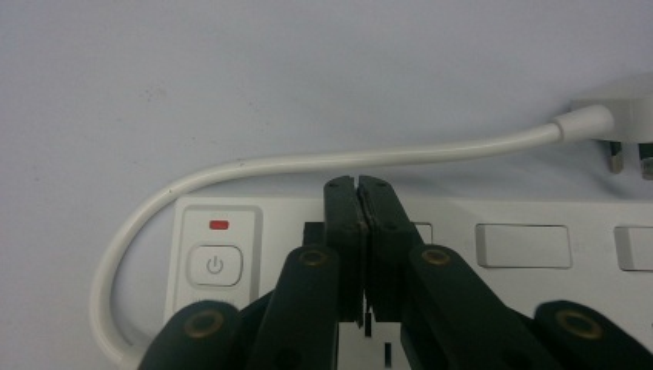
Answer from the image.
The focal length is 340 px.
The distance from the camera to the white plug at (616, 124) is 111 millimetres.
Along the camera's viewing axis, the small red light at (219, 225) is 111 millimetres out.
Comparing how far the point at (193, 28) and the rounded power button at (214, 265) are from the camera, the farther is the point at (193, 28).
